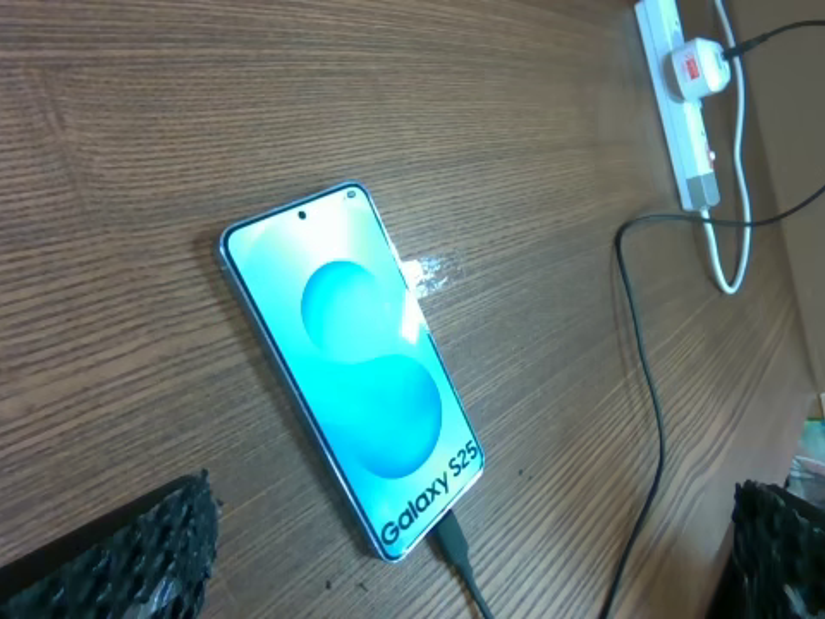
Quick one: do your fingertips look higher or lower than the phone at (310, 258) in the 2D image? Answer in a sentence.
The fingertips are lower in the 2D image.
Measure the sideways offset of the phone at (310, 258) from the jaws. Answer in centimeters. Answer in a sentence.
To line the gripper up with the phone at (310, 258), it needs to move 6.6 cm left.
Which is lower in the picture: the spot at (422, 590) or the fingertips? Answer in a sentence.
The spot at (422, 590) is lower in the picture.
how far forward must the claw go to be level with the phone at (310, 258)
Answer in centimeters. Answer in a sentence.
The remaining forward travel before the fingers are even with the phone at (310, 258) is 12.9 cm.
